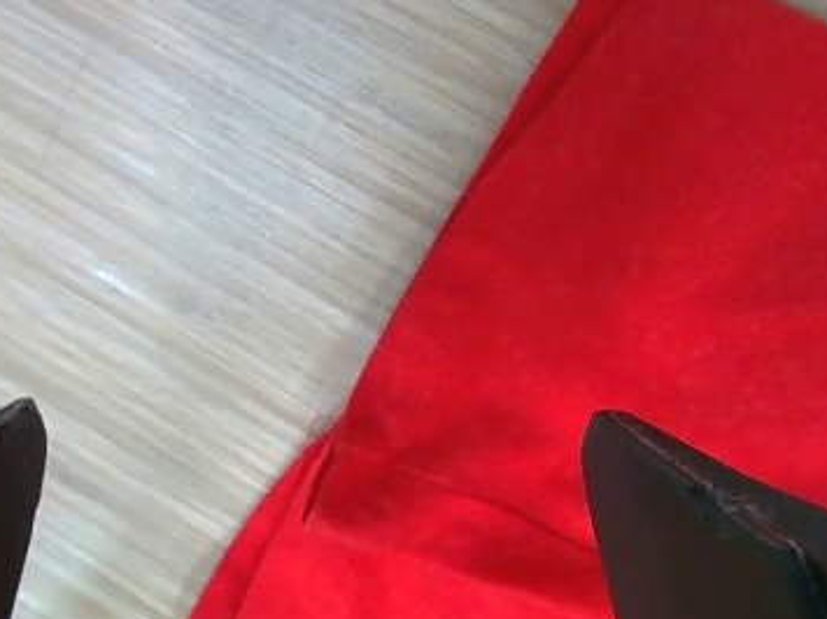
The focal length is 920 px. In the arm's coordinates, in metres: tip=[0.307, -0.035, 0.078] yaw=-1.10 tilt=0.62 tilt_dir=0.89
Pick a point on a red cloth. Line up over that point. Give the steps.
Red cloth: pixel (737, 229)
Going straight down, the gripper lands at: (405, 315)
Error right in the picture ≈ 0.067 m
Error up in the picture ≈ 0.024 m
Picture right, in the arm's axes = (cos(yaw), sin(yaw)) = (cos(-1.10), sin(-1.10)) = (0.454, -0.891)
Picture up, in the arm's axes = (-sin(yaw), cos(yaw)) = (0.891, 0.454)
Move = error right · picture right + error up · picture up = 0.067 · (0.454, -0.891) + 0.024 · (0.891, 0.454) = (0.052, -0.049) m
Target = tip + move = (0.307, -0.035) + (0.052, -0.049) = (0.359, -0.084) m
Distance to move = √(0.052² + (-0.049)²) = 0.071 m
Already lined up (within 0.02 m)? 0.071 ≥ 0.02, so no
